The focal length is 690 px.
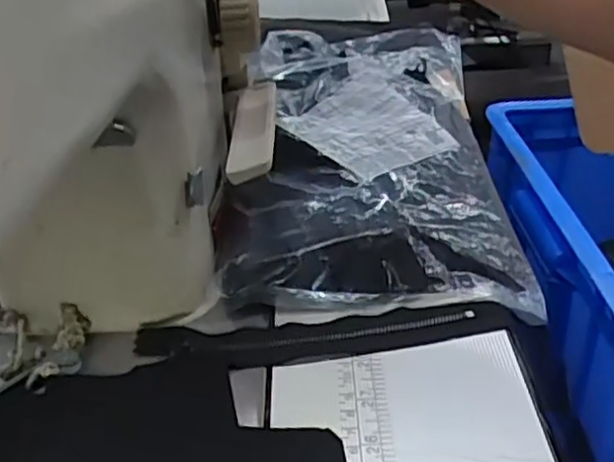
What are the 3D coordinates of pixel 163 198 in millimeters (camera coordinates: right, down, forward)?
(-68, -16, 332)

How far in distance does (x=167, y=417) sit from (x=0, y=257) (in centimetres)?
11.5

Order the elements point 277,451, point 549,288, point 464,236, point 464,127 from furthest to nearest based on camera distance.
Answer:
point 549,288, point 464,127, point 464,236, point 277,451

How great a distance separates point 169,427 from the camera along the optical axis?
307 mm

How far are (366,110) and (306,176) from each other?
0.269ft

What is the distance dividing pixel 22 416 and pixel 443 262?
22.1 cm

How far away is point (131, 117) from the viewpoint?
296 mm

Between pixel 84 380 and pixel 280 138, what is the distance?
0.644ft

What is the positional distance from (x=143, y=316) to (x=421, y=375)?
0.14m

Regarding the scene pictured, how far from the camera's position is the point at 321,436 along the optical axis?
0.30m

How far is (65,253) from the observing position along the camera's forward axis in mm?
336

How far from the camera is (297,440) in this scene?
29.9 cm

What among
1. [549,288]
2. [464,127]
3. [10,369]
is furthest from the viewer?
[549,288]

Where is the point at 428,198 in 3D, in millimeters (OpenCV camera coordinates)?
(70, -19, 400)

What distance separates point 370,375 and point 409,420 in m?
0.03

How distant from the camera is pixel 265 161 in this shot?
0.35m

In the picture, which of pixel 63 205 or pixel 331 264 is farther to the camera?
pixel 331 264

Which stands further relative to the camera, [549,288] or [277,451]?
[549,288]

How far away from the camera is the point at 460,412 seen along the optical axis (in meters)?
0.31

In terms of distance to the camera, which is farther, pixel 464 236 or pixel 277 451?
pixel 464 236

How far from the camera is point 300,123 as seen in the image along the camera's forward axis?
1.503 ft

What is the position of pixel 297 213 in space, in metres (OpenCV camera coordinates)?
(-0.005, -0.010, 0.382)

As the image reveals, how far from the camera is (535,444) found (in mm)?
295
